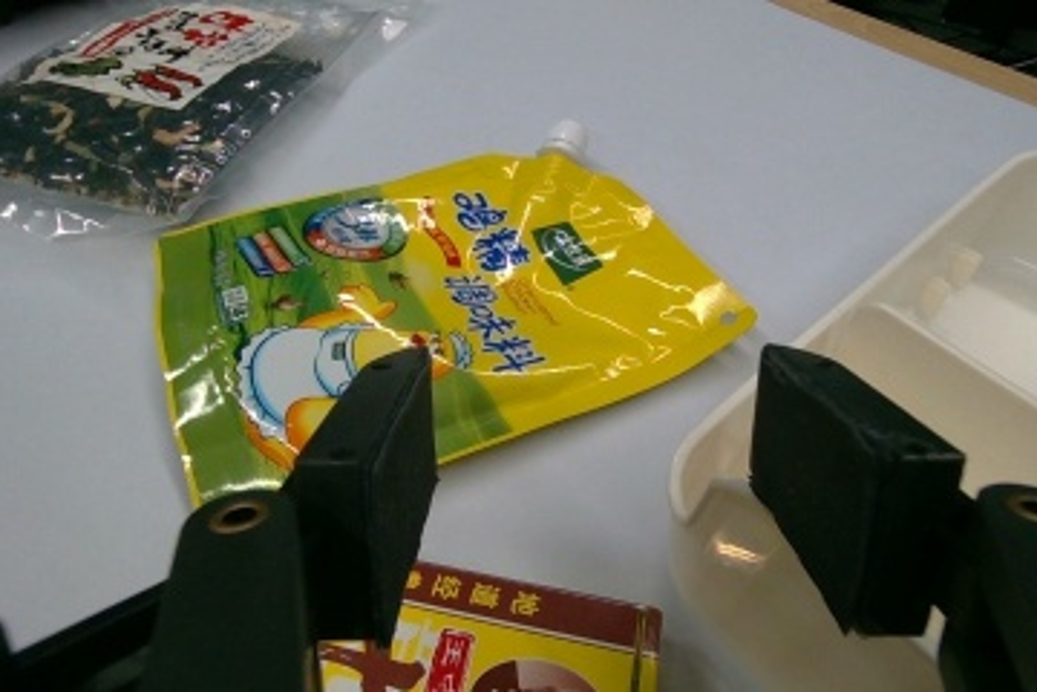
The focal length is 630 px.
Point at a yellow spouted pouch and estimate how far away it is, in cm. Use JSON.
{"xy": [502, 260], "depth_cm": 26.4}
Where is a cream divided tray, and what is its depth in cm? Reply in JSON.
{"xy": [992, 330], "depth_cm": 24.4}
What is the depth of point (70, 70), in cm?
32.9
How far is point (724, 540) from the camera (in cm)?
13.5
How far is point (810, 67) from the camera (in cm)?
37.2
